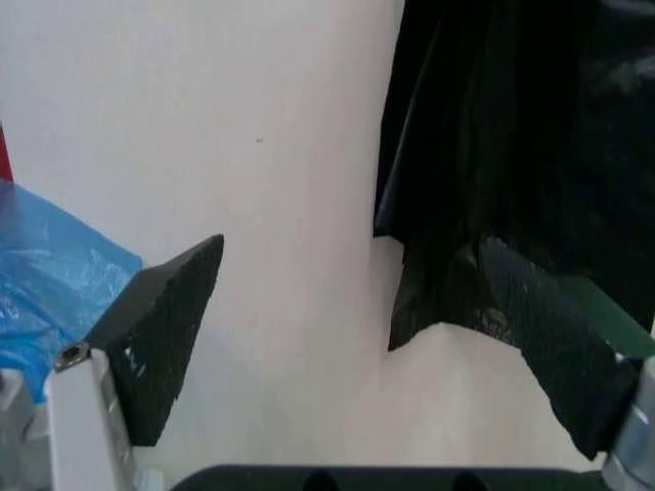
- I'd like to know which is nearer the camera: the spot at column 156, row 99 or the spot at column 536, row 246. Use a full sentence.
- Of the spot at column 156, row 99 and the spot at column 536, row 246, nearest the camera position is the spot at column 156, row 99.
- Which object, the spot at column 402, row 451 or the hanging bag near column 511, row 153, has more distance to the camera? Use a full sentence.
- Comparing the spot at column 402, row 451 with the hanging bag near column 511, row 153, the object at greater depth is the spot at column 402, row 451.
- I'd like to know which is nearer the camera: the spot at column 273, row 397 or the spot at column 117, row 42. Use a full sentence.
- Looking at the spot at column 273, row 397 and the spot at column 117, row 42, what sits nearer the lens is the spot at column 117, row 42.
